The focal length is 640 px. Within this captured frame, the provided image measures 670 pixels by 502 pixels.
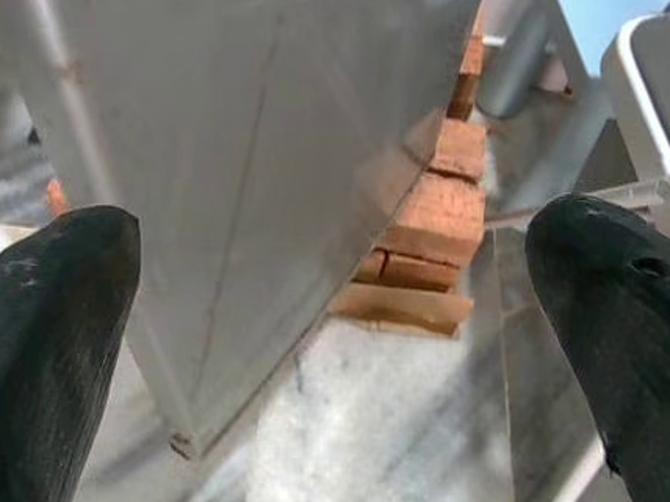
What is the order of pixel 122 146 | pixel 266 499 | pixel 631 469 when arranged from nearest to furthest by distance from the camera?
pixel 631 469, pixel 122 146, pixel 266 499

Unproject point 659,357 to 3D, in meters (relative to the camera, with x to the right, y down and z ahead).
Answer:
(0.035, 0.011, 0.072)

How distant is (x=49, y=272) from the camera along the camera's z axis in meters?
0.07

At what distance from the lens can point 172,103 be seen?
0.23 m

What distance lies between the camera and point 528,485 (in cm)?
76.0

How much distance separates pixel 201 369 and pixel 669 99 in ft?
1.44

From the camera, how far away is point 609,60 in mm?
602

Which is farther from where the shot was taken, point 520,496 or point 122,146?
point 520,496

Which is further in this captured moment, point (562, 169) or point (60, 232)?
point (562, 169)

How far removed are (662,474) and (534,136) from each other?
107.3 cm

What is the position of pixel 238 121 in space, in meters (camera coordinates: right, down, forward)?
(-0.044, -0.060, 0.285)

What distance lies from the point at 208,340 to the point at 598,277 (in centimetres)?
31.5

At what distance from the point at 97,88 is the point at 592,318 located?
16.6 cm

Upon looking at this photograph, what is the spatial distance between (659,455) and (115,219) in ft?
0.25

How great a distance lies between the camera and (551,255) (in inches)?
3.73

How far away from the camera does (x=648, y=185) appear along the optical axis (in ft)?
1.69

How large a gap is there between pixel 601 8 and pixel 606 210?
887 mm

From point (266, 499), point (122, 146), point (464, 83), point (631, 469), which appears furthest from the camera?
point (464, 83)

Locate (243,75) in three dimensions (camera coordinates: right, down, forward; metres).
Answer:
(-0.040, -0.076, 0.270)

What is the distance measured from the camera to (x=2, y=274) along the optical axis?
0.229ft

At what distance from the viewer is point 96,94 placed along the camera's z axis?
19.5 cm

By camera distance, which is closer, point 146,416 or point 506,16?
point 146,416

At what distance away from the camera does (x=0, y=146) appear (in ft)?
3.30
